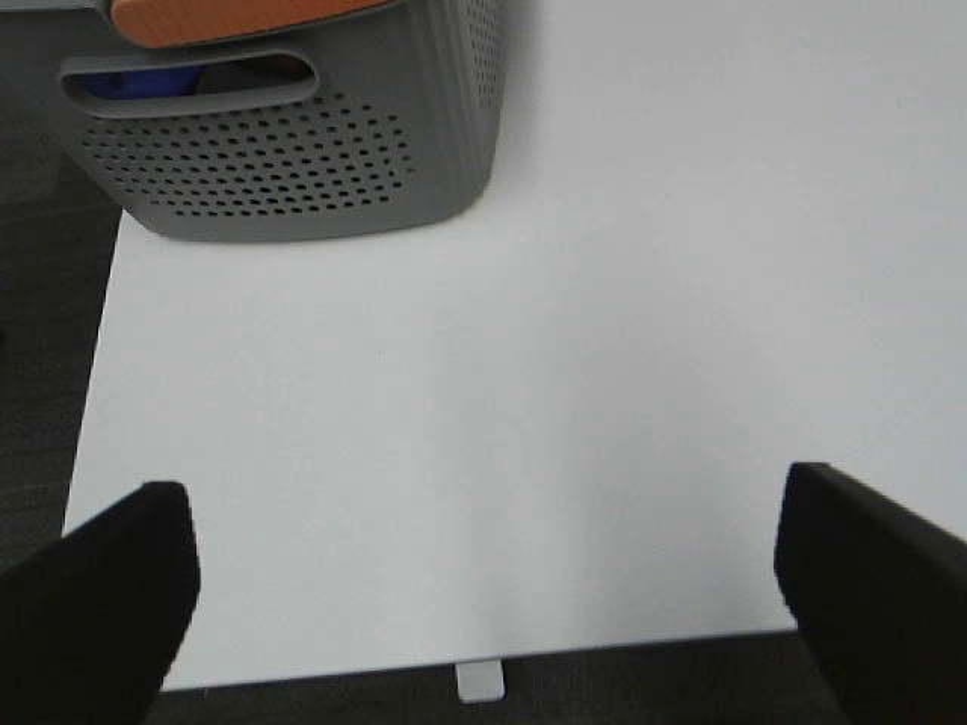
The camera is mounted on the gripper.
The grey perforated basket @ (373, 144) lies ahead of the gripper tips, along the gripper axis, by 30 cm.
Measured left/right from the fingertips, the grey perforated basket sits 5 cm to the left.
